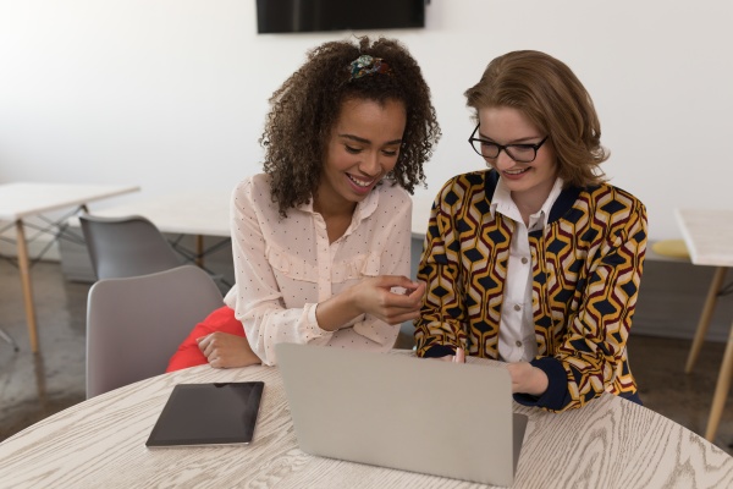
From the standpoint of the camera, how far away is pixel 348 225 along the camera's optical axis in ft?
5.28

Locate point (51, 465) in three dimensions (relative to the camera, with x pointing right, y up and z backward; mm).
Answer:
(-500, -350, -1100)

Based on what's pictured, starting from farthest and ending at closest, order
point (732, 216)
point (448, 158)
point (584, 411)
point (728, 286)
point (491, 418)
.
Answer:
point (448, 158) → point (728, 286) → point (732, 216) → point (584, 411) → point (491, 418)

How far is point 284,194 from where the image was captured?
1536 mm

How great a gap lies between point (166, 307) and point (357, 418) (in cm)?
95

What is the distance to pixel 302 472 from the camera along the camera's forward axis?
1.06 meters

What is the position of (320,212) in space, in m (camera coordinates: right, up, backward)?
(-0.11, 0.08, -1.62)

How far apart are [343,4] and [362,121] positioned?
269 centimetres

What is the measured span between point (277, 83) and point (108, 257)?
1.82m

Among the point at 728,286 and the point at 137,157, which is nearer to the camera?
the point at 728,286

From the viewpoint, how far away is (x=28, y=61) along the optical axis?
4.74 m

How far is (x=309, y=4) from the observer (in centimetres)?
395

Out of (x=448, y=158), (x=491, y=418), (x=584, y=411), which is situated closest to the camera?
(x=491, y=418)

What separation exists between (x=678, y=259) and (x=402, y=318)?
231 cm

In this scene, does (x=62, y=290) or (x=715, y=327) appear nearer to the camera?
(x=715, y=327)

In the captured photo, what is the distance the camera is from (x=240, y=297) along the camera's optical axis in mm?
1556

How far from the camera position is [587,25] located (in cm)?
345

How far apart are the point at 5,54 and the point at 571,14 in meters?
3.77

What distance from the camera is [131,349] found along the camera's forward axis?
172 centimetres

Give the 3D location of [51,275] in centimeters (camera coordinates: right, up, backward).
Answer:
(-216, -21, -477)

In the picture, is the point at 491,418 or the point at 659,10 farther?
the point at 659,10

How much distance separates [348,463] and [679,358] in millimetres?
2695

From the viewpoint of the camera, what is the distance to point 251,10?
4.13 meters
